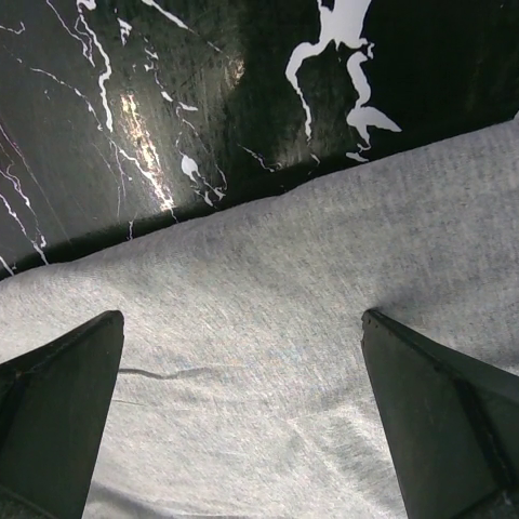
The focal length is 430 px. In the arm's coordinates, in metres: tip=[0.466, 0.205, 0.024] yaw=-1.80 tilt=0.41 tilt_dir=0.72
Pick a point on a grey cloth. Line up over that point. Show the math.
Grey cloth: pixel (244, 413)
Spot straight below the gripper: (247, 306)
Offset right in the picture ≈ -0.004 m
Offset up in the picture ≈ -0.077 m
Picture right, in the arm's axes = (cos(yaw), sin(yaw)) = (cos(-1.80), sin(-1.80)) = (-0.227, -0.974)
Picture up, in the arm's axes = (-sin(yaw), cos(yaw)) = (0.974, -0.227)
Move = offset right · picture right + offset up · picture up = -0.004 · (-0.227, -0.974) + (-0.077) · (0.974, -0.227) = (-0.074, 0.021) m
Target = tip + move = (0.466, 0.205) + (-0.074, 0.021) = (0.392, 0.226) m
Length of the move = √((-0.074)² + 0.021²) = 0.077 m
Already lined up (within 0.02 m)? 0.077 ≥ 0.02, so no
